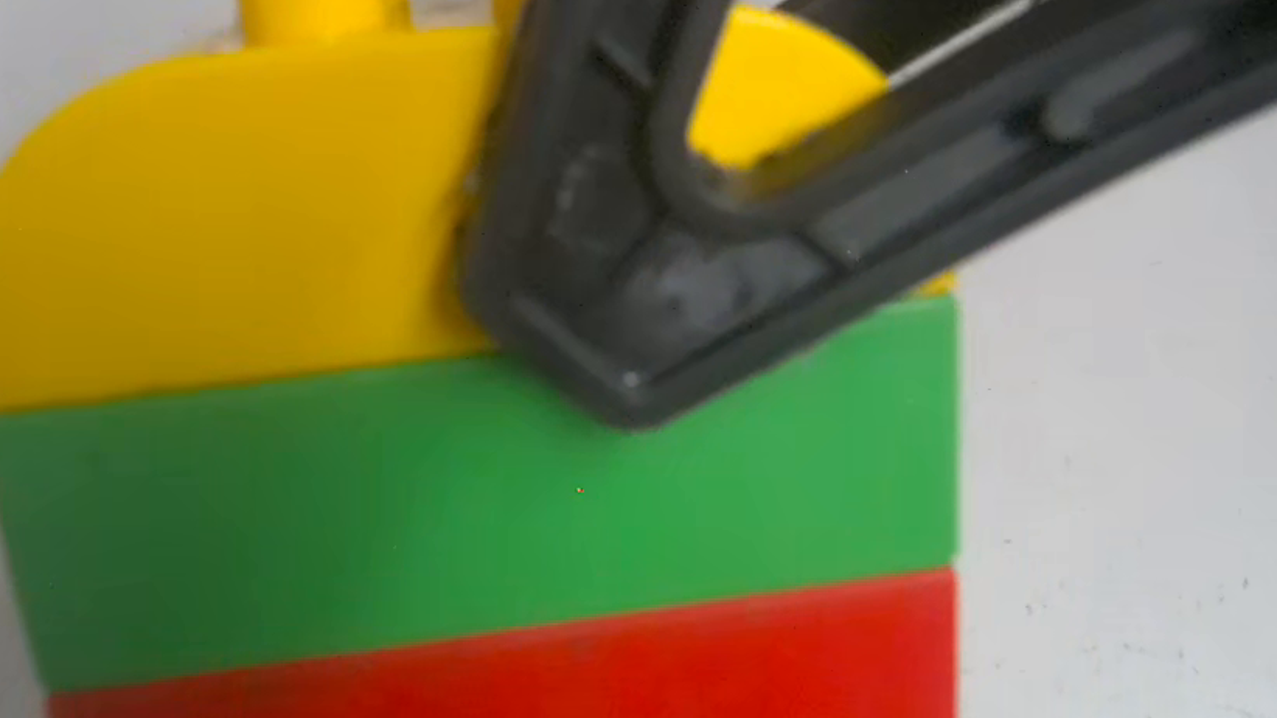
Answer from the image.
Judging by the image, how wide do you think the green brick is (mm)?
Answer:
18 mm
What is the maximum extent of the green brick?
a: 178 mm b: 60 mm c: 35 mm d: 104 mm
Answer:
b
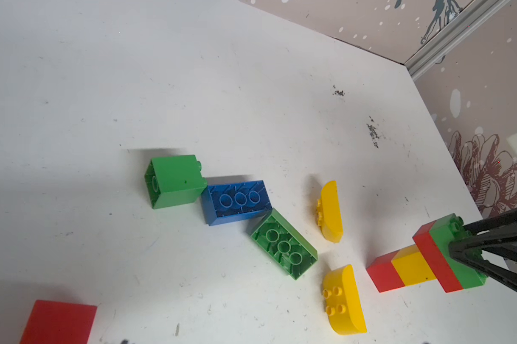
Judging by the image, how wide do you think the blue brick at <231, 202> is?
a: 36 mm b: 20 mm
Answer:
a
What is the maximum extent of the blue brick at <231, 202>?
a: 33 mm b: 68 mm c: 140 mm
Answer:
b
